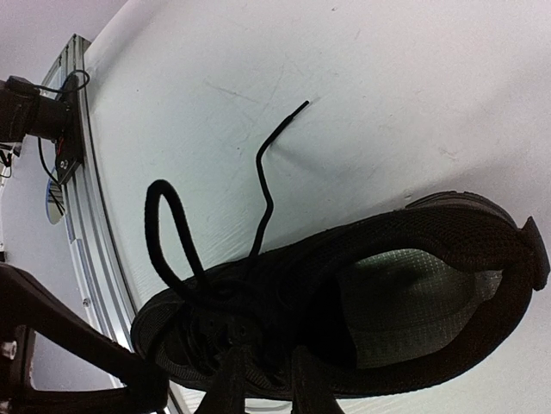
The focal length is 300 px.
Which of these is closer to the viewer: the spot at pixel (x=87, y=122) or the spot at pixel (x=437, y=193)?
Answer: The spot at pixel (x=437, y=193).
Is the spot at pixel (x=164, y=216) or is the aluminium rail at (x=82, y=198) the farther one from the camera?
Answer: The aluminium rail at (x=82, y=198).
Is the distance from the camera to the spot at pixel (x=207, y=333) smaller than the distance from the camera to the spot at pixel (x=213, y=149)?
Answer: Yes.
